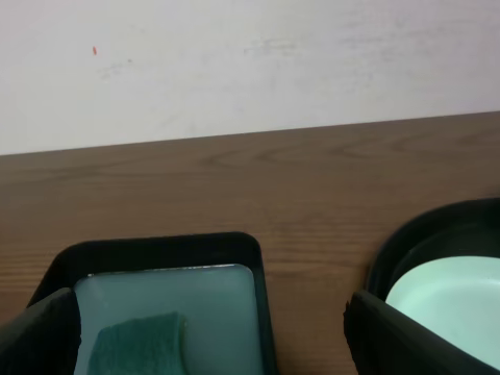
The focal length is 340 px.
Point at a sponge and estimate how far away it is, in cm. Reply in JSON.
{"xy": [139, 344], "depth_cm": 24.5}
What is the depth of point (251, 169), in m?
0.497
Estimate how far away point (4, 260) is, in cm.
38.9
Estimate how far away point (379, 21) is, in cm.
50.9
